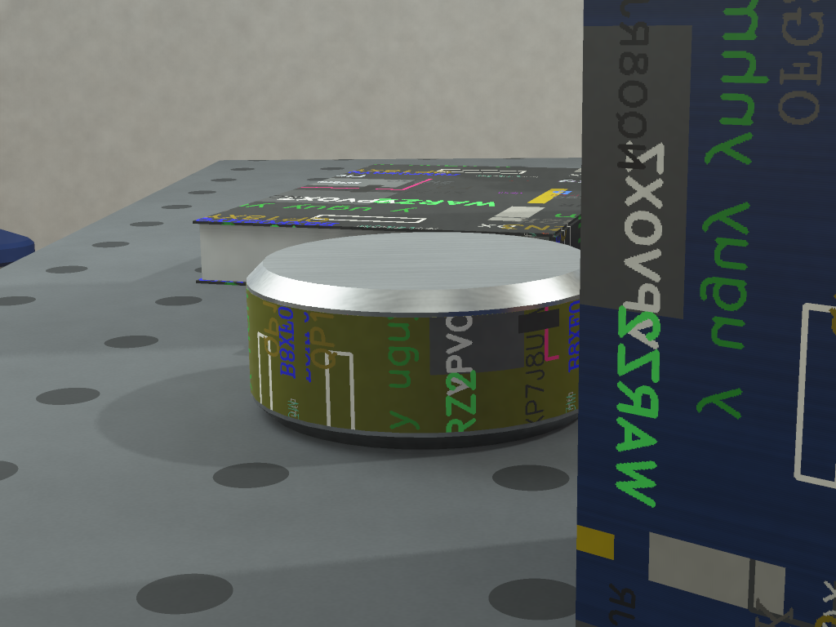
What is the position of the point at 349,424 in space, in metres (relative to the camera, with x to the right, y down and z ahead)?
(-0.015, 0.024, 0.281)

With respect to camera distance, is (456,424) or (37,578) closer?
(37,578)

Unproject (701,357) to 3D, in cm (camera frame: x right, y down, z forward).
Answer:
(3.6, 0.6, 16.9)

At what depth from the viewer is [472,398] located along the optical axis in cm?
27.8

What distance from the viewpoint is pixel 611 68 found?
17.0 cm

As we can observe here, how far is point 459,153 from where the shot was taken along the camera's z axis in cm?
393.4

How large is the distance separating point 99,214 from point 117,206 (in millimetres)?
67

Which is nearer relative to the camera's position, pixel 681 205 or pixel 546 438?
pixel 681 205

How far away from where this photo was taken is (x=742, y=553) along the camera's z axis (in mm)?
171

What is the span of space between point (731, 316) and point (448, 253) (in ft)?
0.51

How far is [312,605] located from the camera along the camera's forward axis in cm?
20.9

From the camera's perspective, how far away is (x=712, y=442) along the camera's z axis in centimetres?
17.1

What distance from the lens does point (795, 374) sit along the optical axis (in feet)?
0.53

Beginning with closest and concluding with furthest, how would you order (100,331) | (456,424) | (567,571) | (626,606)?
1. (626,606)
2. (567,571)
3. (456,424)
4. (100,331)

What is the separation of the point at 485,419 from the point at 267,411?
5.2 centimetres

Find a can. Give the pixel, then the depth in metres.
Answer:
[417,339], 0.274 metres

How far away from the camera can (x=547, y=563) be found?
223 mm

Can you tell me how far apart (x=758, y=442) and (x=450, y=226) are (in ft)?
0.92
